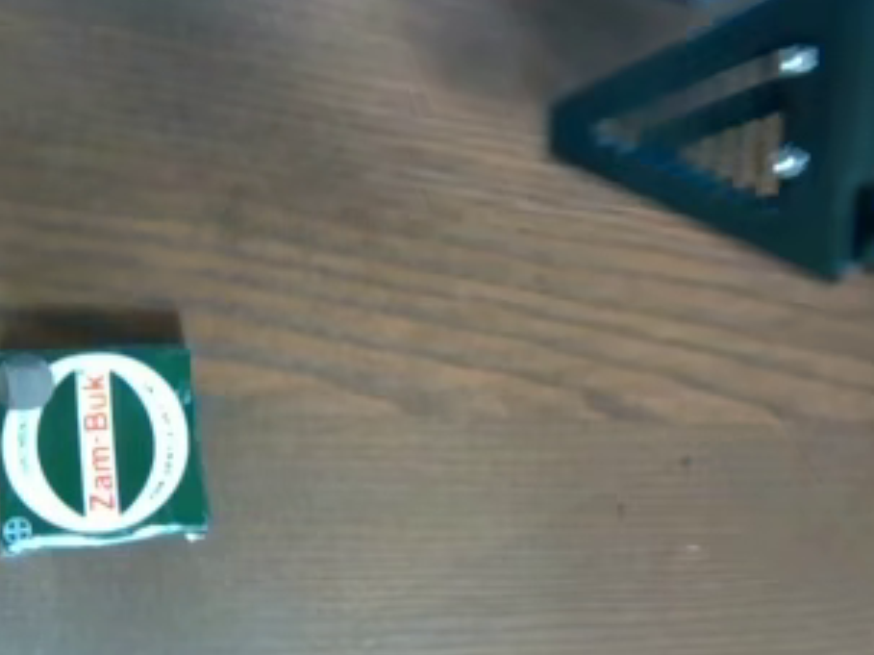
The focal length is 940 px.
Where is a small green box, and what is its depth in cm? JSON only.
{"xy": [93, 405], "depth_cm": 29.5}
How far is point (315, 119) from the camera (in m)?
0.364
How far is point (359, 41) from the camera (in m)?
0.375
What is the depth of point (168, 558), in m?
0.319
